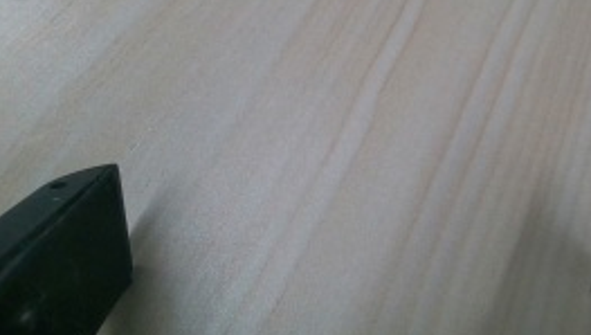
**Question:** Range to the point at (362, 28) in m?
**Answer:** 0.124 m

**Question:** Depth to the point at (315, 178), please. Give it in m.
**Answer:** 0.107 m

**Question:** the depth at the point at (187, 14) in m?
**Answer:** 0.127 m

**Question:** The point at (470, 306) is how far from the camera in m?
**Answer:** 0.095 m

**Question:** What is the distance between the camera and the point at (385, 237) in m?
**Answer:** 0.101 m

**Question:** Measure how far the point at (385, 237) and the point at (362, 28) are from each other. Give it in m.
**Answer:** 0.055 m

**Question:** depth of the point at (589, 169)
Give it in m.
**Answer:** 0.107 m

